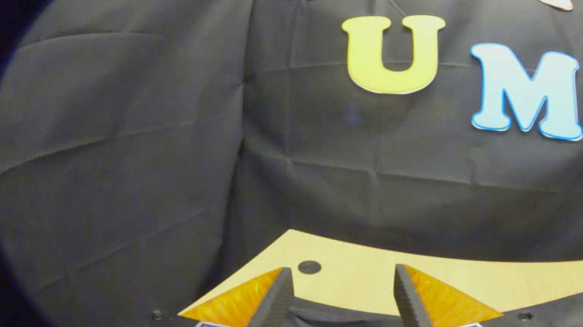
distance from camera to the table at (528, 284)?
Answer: 30.8cm or so.
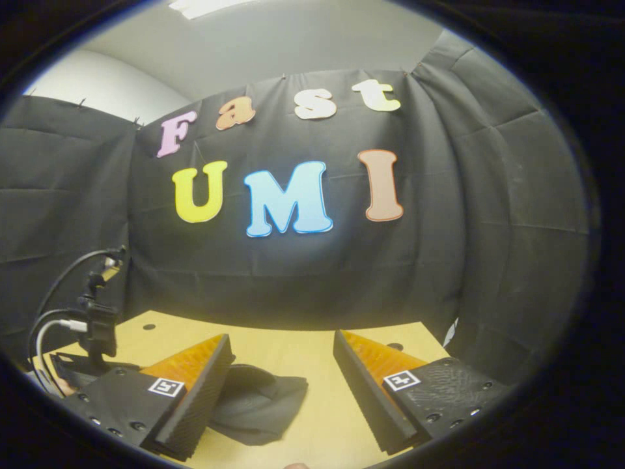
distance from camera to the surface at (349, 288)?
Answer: 74.2cm or so.
